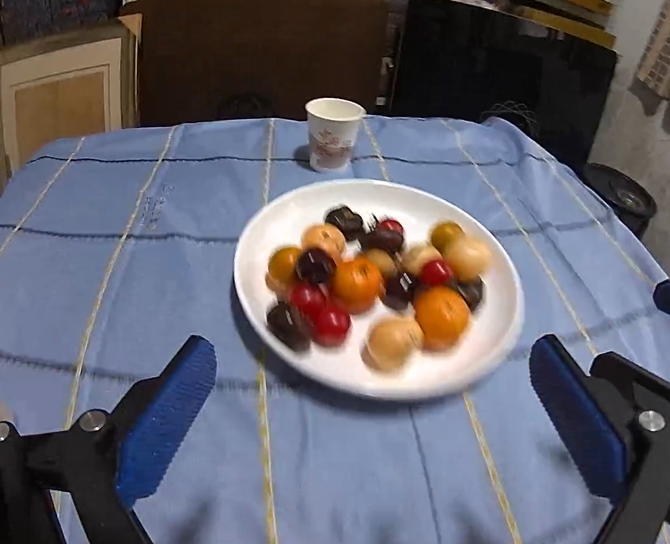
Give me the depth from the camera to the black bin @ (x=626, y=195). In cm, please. roughly 117.7cm
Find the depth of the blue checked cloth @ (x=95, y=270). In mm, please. roughly 335mm
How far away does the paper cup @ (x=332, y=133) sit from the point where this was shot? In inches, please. roughly 17.5in
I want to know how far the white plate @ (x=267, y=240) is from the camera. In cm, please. roughly 35.6cm
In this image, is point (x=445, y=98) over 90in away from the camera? no
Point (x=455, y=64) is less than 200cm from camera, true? yes
